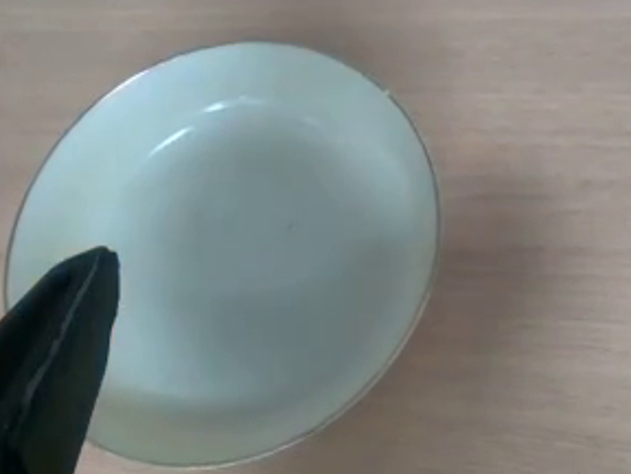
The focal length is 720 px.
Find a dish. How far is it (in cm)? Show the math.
Position in the image: (222, 255)
Opposite edges: (123, 81), (337, 416)
Apparent span = √((337 − 123)² + (416 − 81)²) = 398 px
Physical span ≈ 12.8 cm
Depth = focal length × physical span ÷ apparent span = 720 × 12.8 ÷ 398 = 23.2 cm
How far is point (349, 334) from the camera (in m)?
0.214
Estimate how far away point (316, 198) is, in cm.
23.4
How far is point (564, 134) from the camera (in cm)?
22.8
